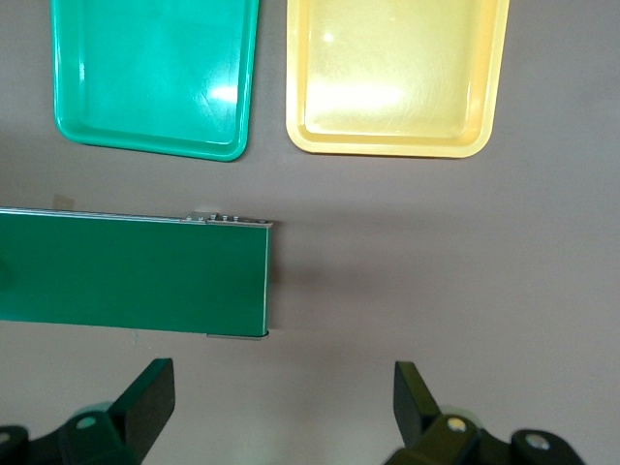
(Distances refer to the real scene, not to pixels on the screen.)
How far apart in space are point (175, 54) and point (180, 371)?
46.6 cm

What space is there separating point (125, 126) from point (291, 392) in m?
0.466

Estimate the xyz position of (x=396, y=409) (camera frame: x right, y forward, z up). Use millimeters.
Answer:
(32, 143, -67)

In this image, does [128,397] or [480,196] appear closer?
[128,397]

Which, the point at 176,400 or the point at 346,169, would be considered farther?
the point at 176,400

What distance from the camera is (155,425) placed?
13.3 cm

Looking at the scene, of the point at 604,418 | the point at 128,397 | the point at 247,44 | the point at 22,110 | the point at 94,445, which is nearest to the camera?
the point at 94,445

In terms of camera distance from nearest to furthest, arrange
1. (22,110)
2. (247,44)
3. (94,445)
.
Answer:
(94,445) → (247,44) → (22,110)

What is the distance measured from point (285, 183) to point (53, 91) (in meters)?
0.320

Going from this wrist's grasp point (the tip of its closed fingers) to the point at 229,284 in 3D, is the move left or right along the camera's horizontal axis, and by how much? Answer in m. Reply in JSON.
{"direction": "left", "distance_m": 0.097}

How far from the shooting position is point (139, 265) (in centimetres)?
48.0

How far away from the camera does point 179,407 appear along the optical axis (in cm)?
60.8

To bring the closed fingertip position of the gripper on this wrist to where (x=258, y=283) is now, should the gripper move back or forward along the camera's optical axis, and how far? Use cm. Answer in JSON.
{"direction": "forward", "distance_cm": 32.3}

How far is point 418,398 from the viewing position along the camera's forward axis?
0.388ft

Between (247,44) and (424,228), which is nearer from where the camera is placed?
(247,44)

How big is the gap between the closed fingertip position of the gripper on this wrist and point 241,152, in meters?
0.382

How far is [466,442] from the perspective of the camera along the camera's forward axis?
97 mm

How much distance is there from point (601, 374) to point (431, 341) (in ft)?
0.901

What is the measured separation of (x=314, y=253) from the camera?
545 millimetres

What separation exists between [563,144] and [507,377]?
0.358 m

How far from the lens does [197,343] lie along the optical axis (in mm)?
581

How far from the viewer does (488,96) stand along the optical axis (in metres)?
0.472

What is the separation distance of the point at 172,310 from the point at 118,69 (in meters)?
0.328

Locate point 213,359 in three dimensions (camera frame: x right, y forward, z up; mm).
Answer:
(-155, 587, -198)

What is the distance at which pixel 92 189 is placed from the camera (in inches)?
20.80

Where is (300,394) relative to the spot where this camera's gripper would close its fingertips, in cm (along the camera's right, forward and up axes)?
(-0.8, 43.4, -19.8)

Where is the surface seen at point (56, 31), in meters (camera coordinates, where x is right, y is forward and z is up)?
(-0.318, 0.462, 0.252)
